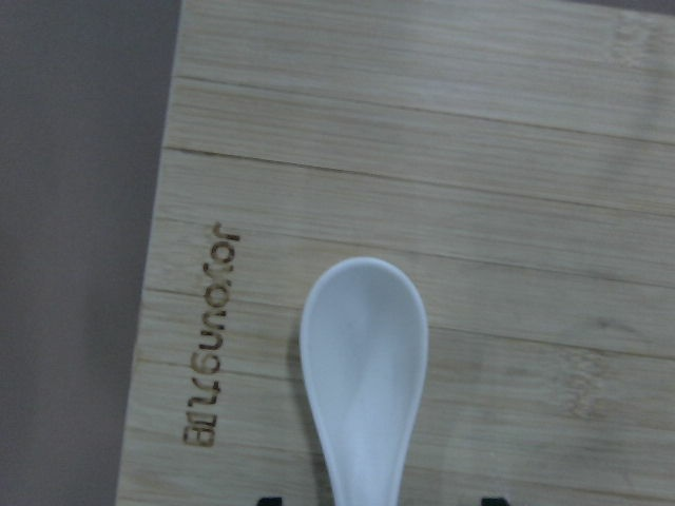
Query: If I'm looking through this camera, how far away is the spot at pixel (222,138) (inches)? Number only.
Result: 6.0
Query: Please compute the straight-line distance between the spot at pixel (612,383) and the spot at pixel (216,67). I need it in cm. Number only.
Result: 15.9
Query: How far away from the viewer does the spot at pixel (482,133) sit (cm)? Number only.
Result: 15.3
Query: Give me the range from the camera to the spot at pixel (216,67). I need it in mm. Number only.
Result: 153
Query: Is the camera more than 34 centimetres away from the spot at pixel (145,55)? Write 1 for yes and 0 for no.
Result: 0
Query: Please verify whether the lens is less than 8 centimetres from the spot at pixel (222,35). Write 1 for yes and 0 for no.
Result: 0
